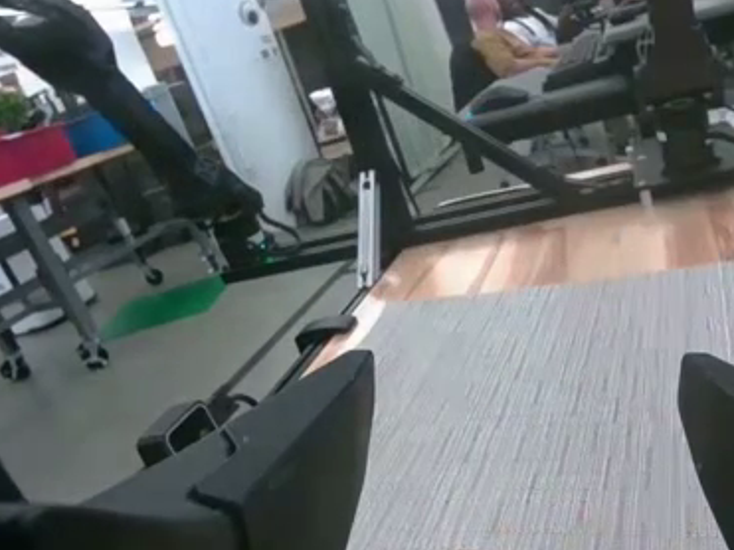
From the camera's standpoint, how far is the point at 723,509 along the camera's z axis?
8.5 centimetres

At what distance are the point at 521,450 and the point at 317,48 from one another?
1.705 feet

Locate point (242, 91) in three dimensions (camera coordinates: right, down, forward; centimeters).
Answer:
(-69.4, -104.8, 382.9)

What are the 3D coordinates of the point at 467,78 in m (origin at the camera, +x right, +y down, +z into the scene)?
(0.536, -1.038, 3.351)

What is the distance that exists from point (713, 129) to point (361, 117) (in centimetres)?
39.6

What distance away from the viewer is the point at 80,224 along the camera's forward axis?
3746mm

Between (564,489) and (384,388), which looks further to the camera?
(384,388)

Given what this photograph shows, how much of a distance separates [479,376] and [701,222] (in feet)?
0.94

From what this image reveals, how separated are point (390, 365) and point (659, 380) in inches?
8.73

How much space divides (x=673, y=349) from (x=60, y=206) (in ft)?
12.40

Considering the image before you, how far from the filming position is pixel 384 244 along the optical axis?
0.81m

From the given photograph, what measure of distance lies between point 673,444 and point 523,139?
2.870 feet

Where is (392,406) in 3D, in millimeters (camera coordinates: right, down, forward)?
(20, 95, 473)

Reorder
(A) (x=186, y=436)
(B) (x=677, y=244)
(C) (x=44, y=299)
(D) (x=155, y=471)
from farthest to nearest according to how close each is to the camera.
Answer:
(C) (x=44, y=299) > (B) (x=677, y=244) > (A) (x=186, y=436) > (D) (x=155, y=471)

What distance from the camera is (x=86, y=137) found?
353.8cm

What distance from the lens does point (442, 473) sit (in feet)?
1.25

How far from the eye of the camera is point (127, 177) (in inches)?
148.22

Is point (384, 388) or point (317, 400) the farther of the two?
point (384, 388)

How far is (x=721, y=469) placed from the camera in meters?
0.09

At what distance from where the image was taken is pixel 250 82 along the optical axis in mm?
3842

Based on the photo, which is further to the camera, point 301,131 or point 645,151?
point 301,131

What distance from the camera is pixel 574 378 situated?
0.42 metres

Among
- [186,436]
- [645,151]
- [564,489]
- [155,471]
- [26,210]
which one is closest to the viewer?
[155,471]
